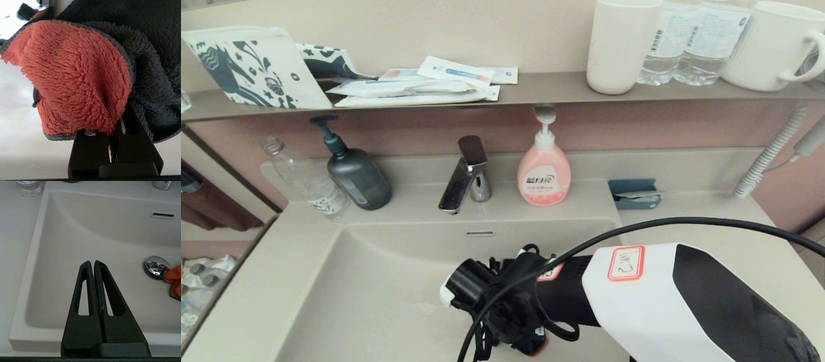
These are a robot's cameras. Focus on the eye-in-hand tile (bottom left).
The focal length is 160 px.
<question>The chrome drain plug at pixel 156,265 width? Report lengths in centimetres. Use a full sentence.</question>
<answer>The chrome drain plug at pixel 156,265 has a width of 6.0 cm.</answer>
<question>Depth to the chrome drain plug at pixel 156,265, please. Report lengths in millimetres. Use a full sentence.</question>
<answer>The depth of the chrome drain plug at pixel 156,265 is 427 mm.</answer>
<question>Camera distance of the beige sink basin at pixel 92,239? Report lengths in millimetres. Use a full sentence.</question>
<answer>Measured from the camera, the beige sink basin at pixel 92,239 is 452 mm away.</answer>
